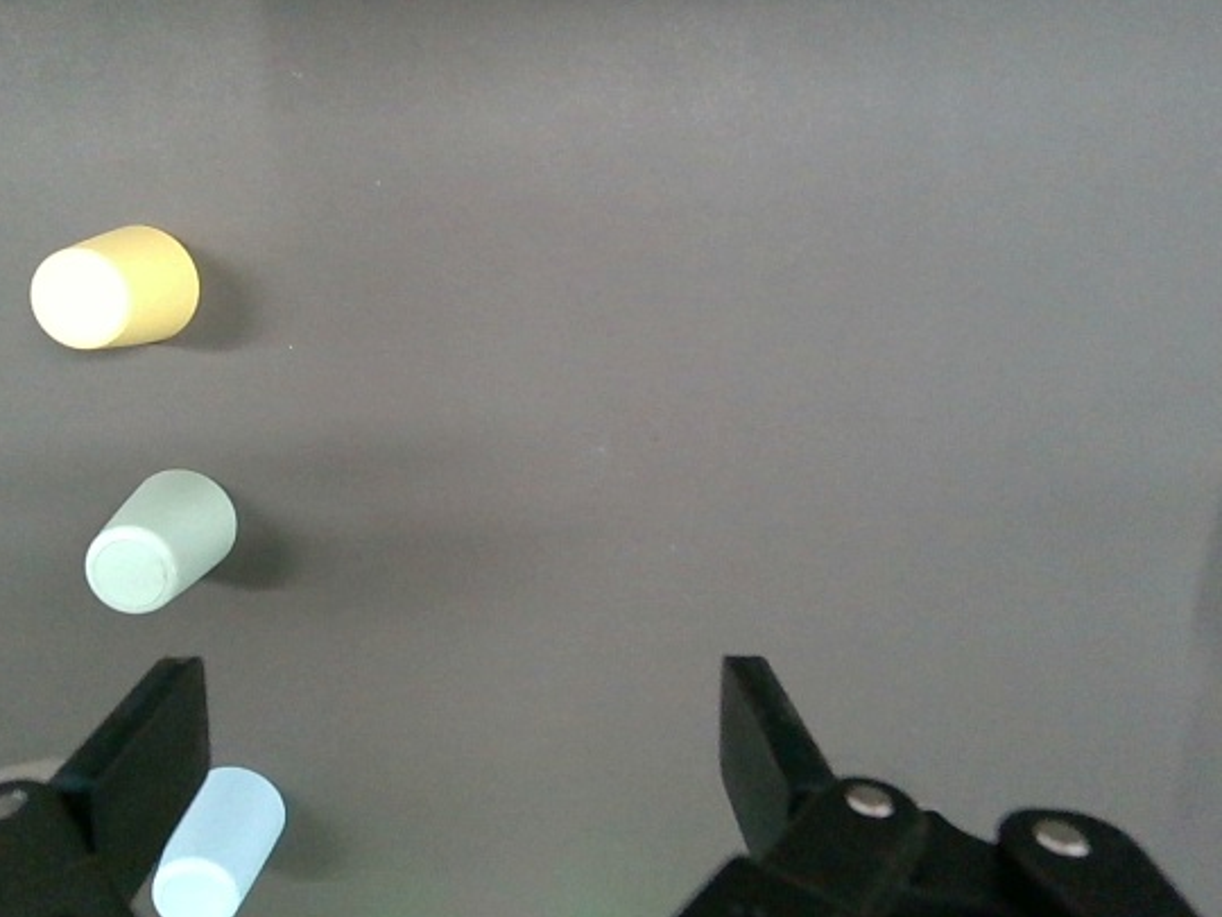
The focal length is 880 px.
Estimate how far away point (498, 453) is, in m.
0.592
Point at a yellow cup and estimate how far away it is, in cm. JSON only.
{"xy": [123, 286], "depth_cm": 48.8}
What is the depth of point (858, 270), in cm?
56.6
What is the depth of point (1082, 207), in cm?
55.7
